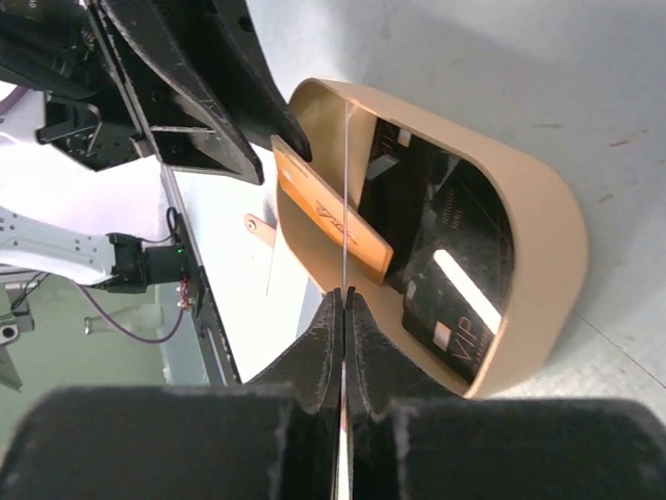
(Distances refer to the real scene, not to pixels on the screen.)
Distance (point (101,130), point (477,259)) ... 29.4 centimeters.
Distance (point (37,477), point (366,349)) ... 7.0 centimeters.
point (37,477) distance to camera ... 3.0 centimeters.
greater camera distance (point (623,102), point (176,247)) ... Point (176,247).
